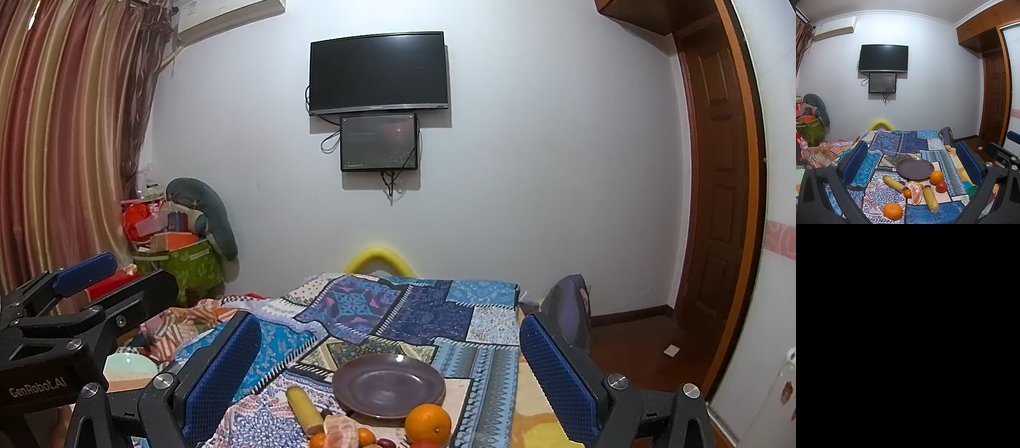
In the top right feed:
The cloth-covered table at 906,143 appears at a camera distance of 30.6 in.
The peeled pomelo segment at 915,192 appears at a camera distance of 12.0 in.
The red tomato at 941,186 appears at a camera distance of 12.9 in.
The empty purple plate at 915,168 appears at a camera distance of 19.4 in.
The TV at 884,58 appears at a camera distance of 53.1 in.
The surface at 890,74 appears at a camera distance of 55.3 in.
